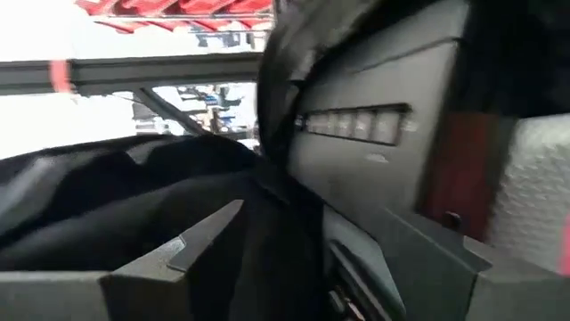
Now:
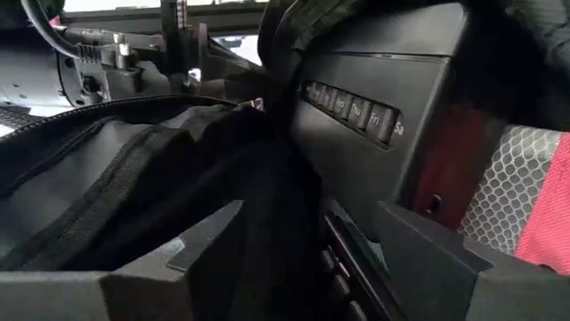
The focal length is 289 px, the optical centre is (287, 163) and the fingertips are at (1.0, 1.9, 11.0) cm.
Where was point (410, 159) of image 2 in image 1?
[423, 156]
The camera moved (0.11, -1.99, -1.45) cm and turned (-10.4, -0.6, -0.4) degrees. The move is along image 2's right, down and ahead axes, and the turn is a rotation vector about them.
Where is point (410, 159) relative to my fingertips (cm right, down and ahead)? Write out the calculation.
Match in image 1: (423, 156)
Lens distortion: small
With the camera's turn undone = (423, 156) rotated by (10.4, 0.6, 0.4) degrees = (430, 104)
Shift in y = 104 - 159 = -55 px
Pixels from centre = 104 - 163 = -59 px
Depth = (focal length × move down - pixels from centre × move ahead) / shift = (289 × (-1.99) - (-59) × (-1.45)) / (-55) = (-575.11 - 85.55) / (-55) = -660.66 / (-55) = 12.0 cm
Right of the camera = (x - centre x) × depth / focal length = (410 - 287) × 12.0 / 289 = 5.1 cm
Down from the camera = (y - centre y) × depth / focal length = (159 - 163) × 12.0 / 289 = -0.2 cm
From the fingertips = (right, down, depth) - fingertips = (5.1, -0.2, 12.0) - (1.0, 1.9, 11.0) = (4.1, -2.1, 1.0) cm
Between the fingers? no
